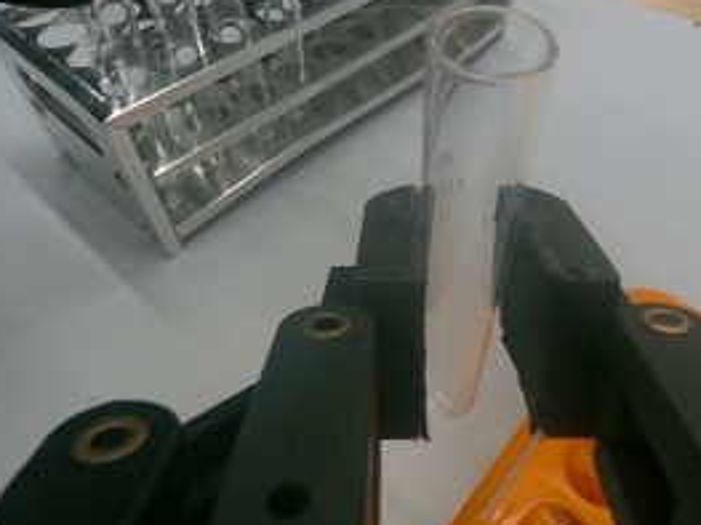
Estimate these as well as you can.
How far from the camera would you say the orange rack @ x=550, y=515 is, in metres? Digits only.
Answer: 0.132
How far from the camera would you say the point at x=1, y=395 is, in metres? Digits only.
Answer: 0.224
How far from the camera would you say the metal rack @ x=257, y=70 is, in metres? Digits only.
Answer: 0.244
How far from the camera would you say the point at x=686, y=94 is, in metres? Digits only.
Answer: 0.301
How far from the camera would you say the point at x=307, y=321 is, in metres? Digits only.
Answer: 0.075
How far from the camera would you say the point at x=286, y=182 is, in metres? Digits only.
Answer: 0.283
